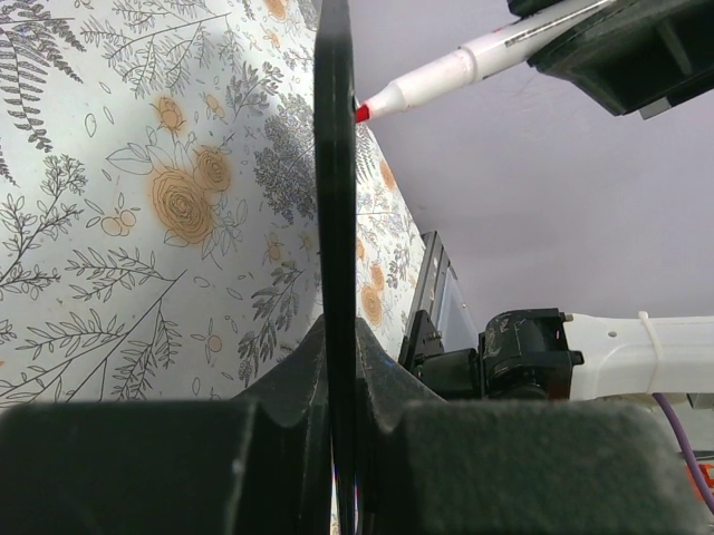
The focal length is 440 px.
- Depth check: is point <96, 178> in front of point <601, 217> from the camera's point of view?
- Yes.
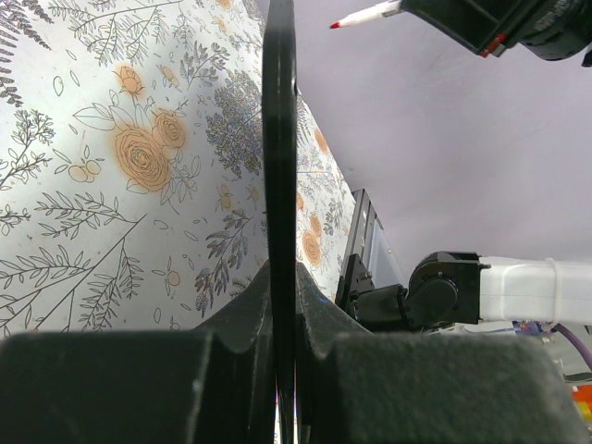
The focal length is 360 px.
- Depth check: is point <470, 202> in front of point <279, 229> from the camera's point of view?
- No.
